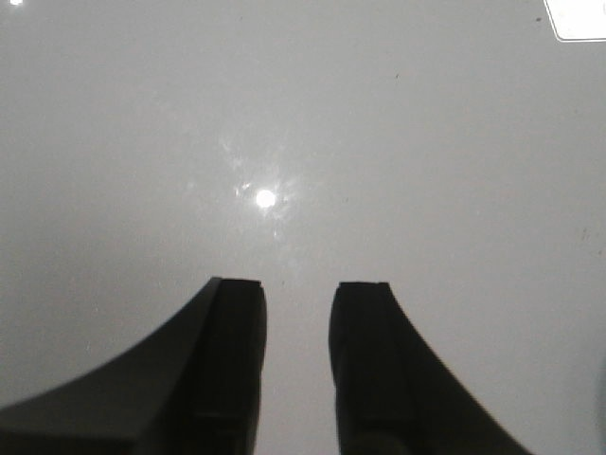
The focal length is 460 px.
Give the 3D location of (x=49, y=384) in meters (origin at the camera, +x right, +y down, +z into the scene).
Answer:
(-0.175, 0.123, 0.323)

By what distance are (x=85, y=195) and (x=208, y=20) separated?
21.9 cm

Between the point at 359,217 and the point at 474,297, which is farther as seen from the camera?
the point at 359,217

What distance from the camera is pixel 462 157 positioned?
40.1 cm

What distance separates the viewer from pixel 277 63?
45.2 centimetres

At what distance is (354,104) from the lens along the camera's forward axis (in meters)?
0.43

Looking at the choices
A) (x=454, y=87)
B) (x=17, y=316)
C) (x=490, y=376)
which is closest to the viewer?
(x=490, y=376)

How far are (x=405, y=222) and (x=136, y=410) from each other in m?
0.33

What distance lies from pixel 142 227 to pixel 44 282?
8.1 cm

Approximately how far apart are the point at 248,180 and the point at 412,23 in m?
0.24

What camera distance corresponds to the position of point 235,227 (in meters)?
0.37

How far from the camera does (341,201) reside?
0.38 m

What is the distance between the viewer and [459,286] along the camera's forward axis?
350mm

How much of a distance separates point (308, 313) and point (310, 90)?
8.24 inches

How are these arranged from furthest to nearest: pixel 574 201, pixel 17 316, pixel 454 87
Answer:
pixel 454 87 > pixel 574 201 > pixel 17 316

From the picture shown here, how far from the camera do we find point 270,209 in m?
0.38

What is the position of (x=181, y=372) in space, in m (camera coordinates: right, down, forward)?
(-0.020, 0.027, 0.075)

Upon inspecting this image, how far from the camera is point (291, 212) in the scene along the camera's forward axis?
0.38 m

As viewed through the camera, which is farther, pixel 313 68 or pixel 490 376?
pixel 313 68

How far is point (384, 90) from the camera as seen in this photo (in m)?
0.43

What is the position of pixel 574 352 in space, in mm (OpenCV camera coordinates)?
(190, 102, 329)

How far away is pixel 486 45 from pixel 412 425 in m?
0.46

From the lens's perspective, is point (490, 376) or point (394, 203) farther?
point (394, 203)
